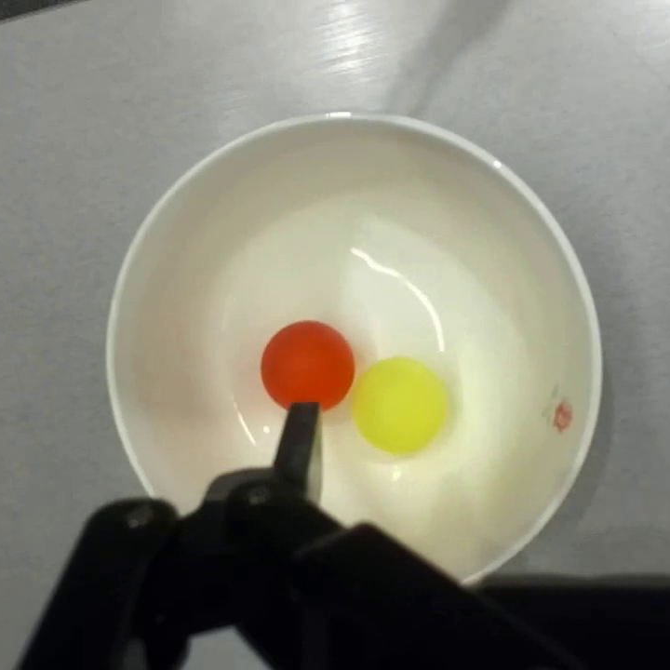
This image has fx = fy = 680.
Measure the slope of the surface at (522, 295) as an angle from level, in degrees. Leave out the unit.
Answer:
63
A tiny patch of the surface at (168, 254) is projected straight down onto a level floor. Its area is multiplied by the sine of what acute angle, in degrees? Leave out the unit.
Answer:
20
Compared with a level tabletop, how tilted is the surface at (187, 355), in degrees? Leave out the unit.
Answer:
68
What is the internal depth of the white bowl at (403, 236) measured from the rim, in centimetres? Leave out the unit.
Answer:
6.7
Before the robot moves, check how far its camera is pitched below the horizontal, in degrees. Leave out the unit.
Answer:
76
